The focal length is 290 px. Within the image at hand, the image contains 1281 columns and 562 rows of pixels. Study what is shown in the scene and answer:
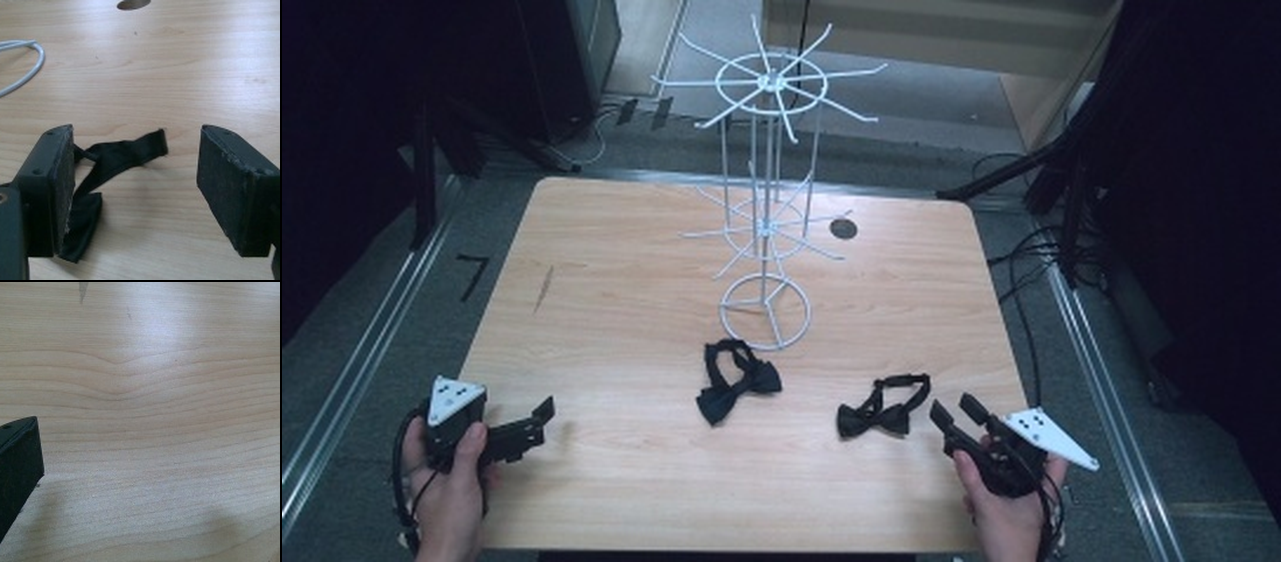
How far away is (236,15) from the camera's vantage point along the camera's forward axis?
0.34 metres

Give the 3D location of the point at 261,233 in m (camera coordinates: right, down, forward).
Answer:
(0.031, 0.024, 0.078)

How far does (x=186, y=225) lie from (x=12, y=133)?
164 millimetres

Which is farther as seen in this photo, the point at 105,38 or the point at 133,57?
the point at 105,38

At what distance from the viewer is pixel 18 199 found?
2.55 inches

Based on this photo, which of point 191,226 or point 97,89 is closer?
point 191,226

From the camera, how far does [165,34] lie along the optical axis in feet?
1.09

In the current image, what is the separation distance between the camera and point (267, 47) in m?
0.28

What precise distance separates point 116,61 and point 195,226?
0.20 metres

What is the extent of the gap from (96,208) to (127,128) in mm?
79

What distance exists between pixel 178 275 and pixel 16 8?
49.9 centimetres

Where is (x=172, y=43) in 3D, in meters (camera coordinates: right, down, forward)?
(0.035, -0.103, 0.315)

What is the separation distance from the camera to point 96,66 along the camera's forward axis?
30.3cm

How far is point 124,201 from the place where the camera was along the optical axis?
184 mm

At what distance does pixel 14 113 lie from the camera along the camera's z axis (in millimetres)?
263

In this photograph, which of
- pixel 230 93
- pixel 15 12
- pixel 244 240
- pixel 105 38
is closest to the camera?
pixel 244 240

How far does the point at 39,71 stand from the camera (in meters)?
0.31

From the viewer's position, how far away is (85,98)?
10.43 inches

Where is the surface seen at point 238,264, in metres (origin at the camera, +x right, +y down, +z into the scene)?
(0.049, 0.062, 0.151)

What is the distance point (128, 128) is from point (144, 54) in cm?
11.2

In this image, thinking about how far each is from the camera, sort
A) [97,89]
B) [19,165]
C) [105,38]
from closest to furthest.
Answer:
[19,165]
[97,89]
[105,38]

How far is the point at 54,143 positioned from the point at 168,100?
6.75 inches

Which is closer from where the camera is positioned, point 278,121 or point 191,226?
point 191,226
